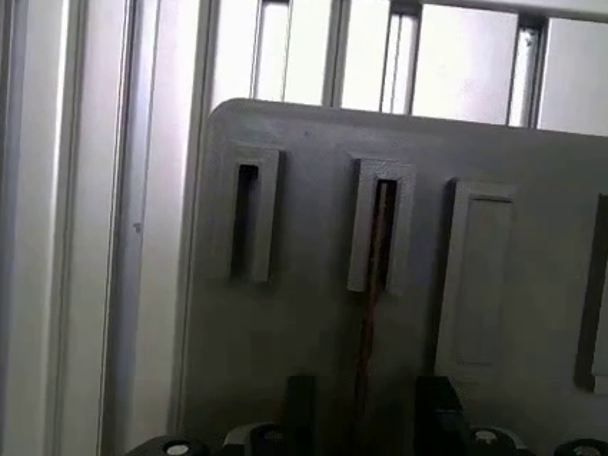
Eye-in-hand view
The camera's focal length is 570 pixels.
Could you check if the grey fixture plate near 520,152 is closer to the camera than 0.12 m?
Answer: No.
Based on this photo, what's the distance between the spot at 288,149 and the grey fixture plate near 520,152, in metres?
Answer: 0.068 m or so.
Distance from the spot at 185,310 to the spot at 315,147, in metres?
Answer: Estimated: 0.065 m.
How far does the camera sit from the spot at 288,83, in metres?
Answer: Its depth is about 0.172 m.
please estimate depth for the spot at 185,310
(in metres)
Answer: About 0.177 m.
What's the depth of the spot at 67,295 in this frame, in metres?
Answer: Its depth is about 0.178 m.
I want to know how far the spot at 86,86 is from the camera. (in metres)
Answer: 0.173 m.
